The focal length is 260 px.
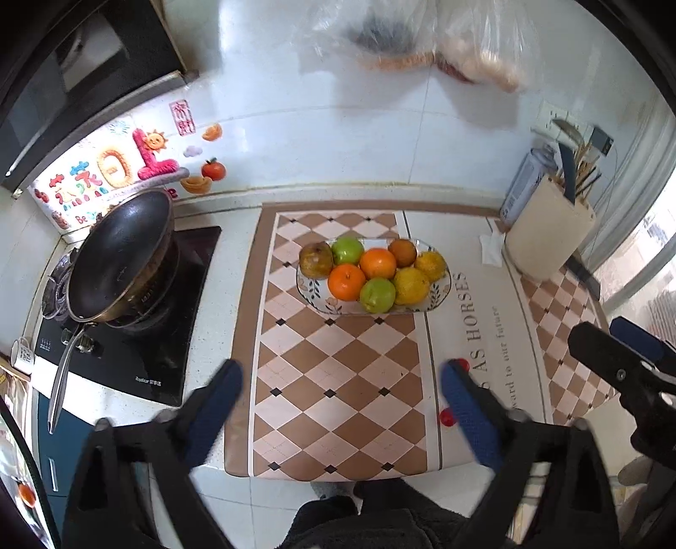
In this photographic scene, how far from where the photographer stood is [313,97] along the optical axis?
367mm

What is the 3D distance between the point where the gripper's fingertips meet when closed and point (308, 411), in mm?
270

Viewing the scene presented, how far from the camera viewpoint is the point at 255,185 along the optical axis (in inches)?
21.10

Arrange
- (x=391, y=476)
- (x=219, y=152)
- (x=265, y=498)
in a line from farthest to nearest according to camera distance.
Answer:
(x=265, y=498)
(x=219, y=152)
(x=391, y=476)

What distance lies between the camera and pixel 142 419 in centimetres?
32.0

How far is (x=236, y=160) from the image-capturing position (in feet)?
1.543

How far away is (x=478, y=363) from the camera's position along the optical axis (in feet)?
1.252

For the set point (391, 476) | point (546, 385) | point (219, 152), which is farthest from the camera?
point (219, 152)

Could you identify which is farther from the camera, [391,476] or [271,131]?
[271,131]

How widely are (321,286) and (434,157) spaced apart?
1.193ft

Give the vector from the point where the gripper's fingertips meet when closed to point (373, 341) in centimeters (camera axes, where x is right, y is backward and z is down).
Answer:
(5.3, -27.7, 5.2)

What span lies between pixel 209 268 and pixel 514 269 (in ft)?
2.162

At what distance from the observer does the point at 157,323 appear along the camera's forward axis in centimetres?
41.2

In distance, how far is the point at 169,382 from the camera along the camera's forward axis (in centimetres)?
35.6

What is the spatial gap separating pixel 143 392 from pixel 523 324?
733 mm

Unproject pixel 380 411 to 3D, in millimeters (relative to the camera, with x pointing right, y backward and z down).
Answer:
(60, -350, 184)

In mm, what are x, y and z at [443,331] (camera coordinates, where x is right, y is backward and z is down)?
(177, -414, 75)

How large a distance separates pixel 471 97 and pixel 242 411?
67.9cm

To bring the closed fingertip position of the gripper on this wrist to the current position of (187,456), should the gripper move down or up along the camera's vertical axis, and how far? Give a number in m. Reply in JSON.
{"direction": "down", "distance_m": 0.019}

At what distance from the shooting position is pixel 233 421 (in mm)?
337

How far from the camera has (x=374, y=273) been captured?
0.415m

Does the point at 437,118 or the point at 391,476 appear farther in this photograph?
the point at 437,118

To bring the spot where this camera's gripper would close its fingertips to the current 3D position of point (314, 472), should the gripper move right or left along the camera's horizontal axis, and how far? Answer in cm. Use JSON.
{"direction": "left", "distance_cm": 3.6}

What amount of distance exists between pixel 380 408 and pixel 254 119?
1.787 feet

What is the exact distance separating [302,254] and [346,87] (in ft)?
1.010

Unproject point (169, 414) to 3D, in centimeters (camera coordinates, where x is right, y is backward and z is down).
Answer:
(-6.0, -6.8, 4.4)

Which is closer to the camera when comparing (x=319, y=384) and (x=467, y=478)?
(x=319, y=384)
